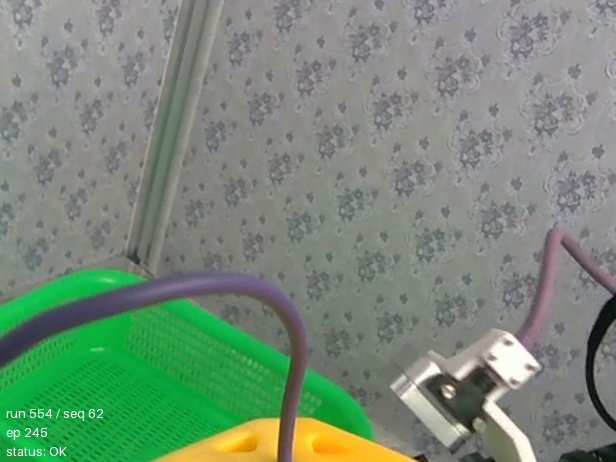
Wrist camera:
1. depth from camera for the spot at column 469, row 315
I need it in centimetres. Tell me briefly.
Approximately 70.2 cm.
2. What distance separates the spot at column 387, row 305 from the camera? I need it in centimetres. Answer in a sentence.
It's roughly 75.2 cm from the lens.
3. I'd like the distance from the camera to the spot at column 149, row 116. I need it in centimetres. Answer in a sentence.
It's about 80.8 cm away.
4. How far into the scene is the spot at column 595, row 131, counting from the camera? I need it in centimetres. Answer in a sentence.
The depth is 59.8 cm.
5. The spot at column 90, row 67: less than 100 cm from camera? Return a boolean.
true
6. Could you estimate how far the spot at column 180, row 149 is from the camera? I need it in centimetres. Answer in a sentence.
I'd estimate 84.9 cm.
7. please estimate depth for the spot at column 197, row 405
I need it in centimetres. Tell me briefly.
62.9 cm from the camera.
